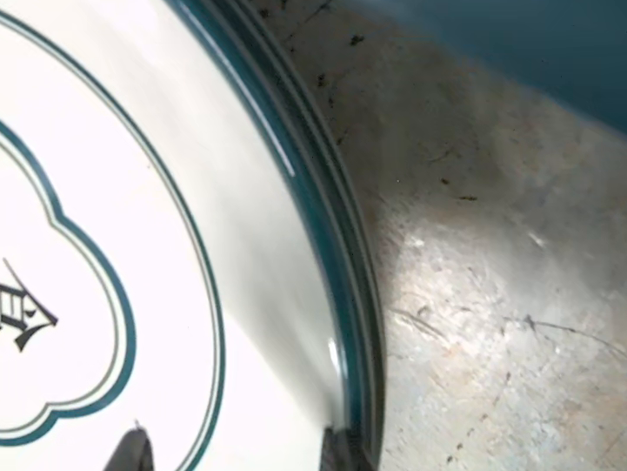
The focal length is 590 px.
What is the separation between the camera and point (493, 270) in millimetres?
126

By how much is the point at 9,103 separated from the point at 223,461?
0.260 ft

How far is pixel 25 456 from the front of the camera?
14.5 centimetres

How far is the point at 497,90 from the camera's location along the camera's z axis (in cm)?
11.0

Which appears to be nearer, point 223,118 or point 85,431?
point 223,118

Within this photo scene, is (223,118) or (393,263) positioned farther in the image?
(393,263)

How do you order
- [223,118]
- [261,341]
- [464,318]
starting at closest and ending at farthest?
[223,118] → [261,341] → [464,318]

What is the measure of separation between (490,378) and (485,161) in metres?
0.046

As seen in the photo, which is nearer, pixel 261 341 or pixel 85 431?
pixel 261 341

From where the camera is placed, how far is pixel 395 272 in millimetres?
131

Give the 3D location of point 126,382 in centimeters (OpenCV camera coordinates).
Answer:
(-4.0, 2.9, 12.7)

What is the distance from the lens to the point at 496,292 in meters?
0.129

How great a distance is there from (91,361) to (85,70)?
62 mm

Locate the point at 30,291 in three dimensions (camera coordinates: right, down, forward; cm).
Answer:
(-6.1, 1.1, 12.3)

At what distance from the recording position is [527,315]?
13.0cm

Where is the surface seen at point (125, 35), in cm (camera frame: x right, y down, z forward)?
(-2.9, -2.9, 8.6)

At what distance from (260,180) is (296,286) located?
18mm

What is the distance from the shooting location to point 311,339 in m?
0.104

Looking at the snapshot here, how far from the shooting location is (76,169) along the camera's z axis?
4.24 inches

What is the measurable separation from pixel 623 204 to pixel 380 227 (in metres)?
0.043

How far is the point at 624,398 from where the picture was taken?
134mm

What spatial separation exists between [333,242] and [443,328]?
49 mm

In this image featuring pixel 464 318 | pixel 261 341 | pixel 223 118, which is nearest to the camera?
pixel 223 118
